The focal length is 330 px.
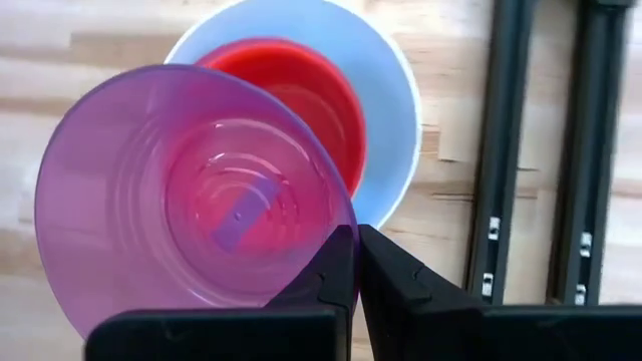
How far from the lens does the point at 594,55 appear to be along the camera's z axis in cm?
21.4

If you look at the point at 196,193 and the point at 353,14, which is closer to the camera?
the point at 196,193

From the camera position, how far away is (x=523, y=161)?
0.752 feet

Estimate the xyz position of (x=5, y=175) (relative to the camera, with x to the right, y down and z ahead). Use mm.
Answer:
(-272, -7, 276)

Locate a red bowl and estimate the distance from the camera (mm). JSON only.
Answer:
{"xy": [301, 90], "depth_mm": 202}

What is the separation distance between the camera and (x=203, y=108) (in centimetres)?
12.3

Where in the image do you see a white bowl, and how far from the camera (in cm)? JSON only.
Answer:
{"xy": [401, 130], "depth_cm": 18.5}

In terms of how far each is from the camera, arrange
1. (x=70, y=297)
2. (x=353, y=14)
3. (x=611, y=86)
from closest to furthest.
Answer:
(x=70, y=297) → (x=353, y=14) → (x=611, y=86)

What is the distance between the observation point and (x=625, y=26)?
0.214 meters

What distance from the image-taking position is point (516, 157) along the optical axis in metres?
0.214

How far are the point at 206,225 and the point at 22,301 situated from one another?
257mm

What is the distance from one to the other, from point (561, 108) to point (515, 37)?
0.060 meters

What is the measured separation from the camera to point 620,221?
218 millimetres

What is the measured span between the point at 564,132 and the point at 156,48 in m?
0.314

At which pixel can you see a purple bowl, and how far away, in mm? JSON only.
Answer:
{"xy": [191, 191], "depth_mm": 134}

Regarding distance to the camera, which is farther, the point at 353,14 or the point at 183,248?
the point at 353,14

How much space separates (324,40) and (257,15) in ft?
0.142

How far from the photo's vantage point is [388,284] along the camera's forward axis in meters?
0.069

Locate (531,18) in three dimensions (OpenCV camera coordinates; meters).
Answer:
(0.136, -0.110, 0.215)

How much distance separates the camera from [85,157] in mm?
123
